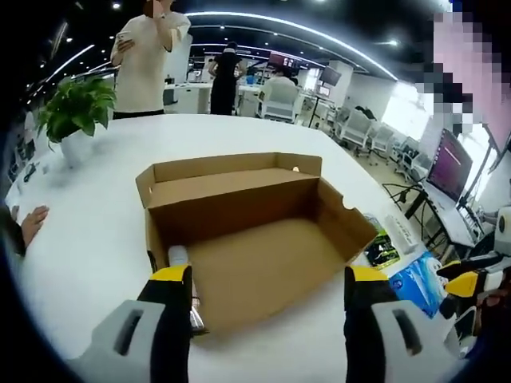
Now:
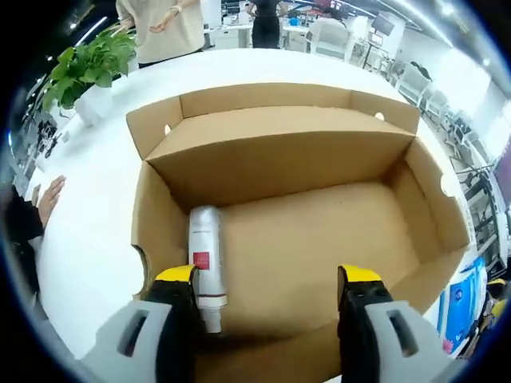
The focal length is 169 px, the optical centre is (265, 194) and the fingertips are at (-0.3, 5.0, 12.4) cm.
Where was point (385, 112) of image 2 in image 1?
[299, 165]
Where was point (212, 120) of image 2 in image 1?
[178, 184]
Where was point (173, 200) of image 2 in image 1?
[160, 239]
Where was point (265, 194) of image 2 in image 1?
[217, 234]
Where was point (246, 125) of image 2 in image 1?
[199, 189]
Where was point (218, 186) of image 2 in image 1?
[187, 229]
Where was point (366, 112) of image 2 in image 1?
[287, 167]
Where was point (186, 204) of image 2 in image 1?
[166, 243]
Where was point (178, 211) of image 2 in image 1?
[162, 247]
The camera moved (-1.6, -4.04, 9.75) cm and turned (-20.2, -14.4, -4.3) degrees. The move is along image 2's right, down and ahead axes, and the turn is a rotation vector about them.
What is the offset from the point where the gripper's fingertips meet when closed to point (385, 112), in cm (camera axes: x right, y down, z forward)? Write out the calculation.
Same point in image 1: (299, 165)
Lens distortion: too large to triangulate
Estimated depth ≈ 18.5 cm
Right of the camera ≈ 18.2 cm
Down from the camera ≈ -12.5 cm
Offset = (right, down, depth) - fingertips = (18.2, -12.5, 18.5) - (-0.3, 5.0, 12.4) = (18.5, -17.5, 6.1) cm
If I closed now, would that point be between the fingertips? no
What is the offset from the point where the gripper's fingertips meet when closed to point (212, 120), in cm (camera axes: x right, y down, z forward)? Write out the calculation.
Same point in image 1: (178, 184)
Lens distortion: too large to triangulate
Estimated depth ≈ 16.8 cm
Right of the camera ≈ -5.9 cm
Down from the camera ≈ -8.2 cm
Offset = (right, down, depth) - fingertips = (-5.9, -8.2, 16.8) - (-0.3, 5.0, 12.4) = (-5.6, -13.2, 4.4) cm
If I closed now, would that point be between the fingertips? no
